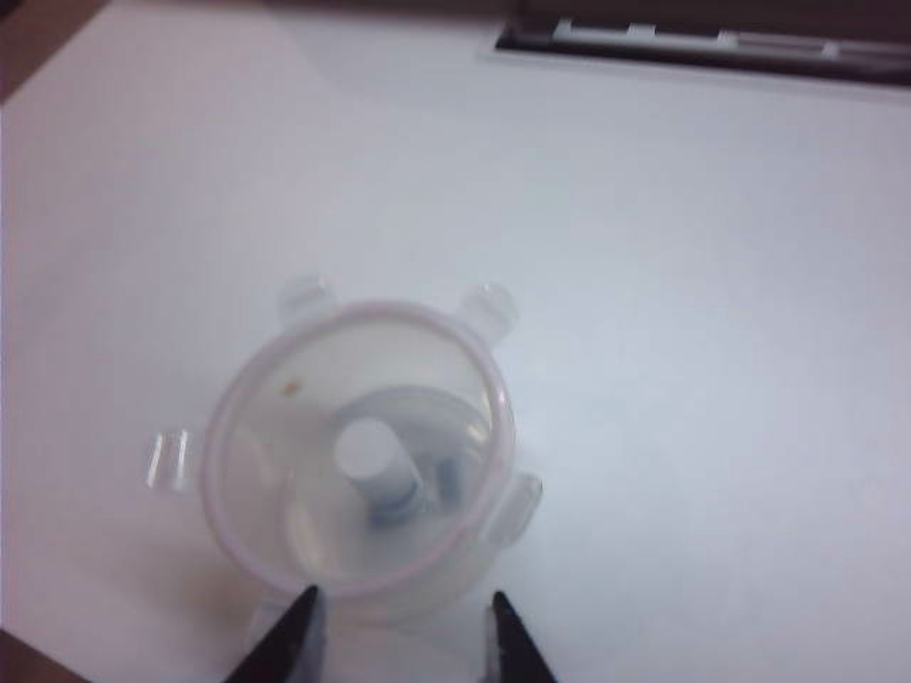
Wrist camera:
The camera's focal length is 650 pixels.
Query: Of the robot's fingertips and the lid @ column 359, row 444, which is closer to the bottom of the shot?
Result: the robot's fingertips
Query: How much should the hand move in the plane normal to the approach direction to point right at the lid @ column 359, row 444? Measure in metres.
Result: 0.047 to the left, then 0.132 down
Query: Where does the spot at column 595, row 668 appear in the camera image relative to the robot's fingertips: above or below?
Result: below
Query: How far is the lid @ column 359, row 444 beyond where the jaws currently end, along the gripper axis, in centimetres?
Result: 18.5
